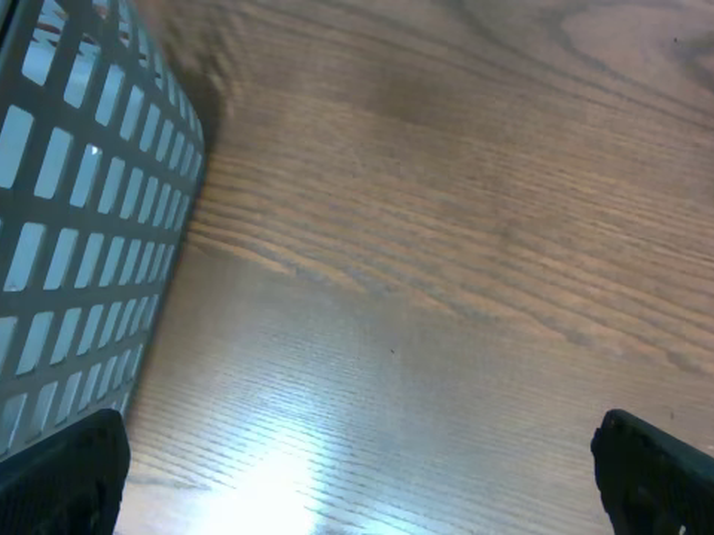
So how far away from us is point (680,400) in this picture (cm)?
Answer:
Roughly 38.0 cm
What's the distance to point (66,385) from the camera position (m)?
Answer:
Roughly 0.246 m
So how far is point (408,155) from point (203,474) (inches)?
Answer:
Roughly 12.1 in
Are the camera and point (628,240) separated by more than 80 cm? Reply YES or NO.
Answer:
NO
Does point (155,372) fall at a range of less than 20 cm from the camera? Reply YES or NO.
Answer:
NO
